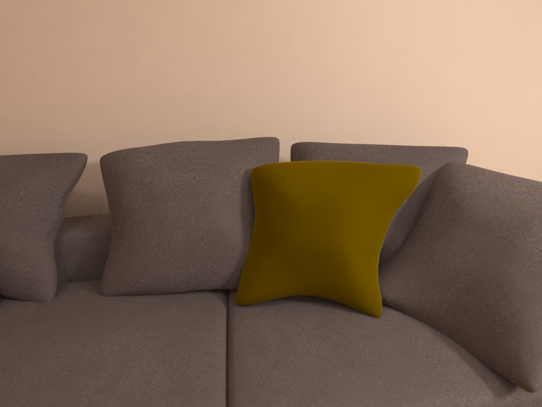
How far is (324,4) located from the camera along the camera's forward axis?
2.27m

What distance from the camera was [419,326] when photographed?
1539mm

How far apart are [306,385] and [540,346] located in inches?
25.1

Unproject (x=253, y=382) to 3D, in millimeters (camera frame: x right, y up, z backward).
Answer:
(-50, -520, -1367)

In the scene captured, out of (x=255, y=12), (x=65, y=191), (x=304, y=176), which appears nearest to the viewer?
(x=304, y=176)

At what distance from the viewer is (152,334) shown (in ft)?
5.25

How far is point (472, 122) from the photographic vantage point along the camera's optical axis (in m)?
2.52

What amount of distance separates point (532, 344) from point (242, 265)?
1006 mm

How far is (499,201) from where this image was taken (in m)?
1.52

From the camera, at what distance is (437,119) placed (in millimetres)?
2502

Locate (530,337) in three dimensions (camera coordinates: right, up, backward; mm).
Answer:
(698, -360, -1265)

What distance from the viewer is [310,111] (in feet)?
7.98

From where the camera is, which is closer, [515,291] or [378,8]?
[515,291]

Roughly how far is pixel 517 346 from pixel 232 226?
3.39 ft

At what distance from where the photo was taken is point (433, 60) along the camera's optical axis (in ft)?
7.88

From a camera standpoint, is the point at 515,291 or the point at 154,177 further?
the point at 154,177

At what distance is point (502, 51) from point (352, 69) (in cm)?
79

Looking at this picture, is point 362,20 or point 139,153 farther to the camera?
point 362,20

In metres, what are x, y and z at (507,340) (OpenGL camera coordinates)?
(0.66, -0.38, -1.31)

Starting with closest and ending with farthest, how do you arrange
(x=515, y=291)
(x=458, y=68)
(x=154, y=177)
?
(x=515, y=291) < (x=154, y=177) < (x=458, y=68)

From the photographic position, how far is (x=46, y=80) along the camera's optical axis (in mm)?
2274

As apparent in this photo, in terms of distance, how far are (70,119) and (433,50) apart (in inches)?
73.2

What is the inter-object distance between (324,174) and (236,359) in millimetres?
723
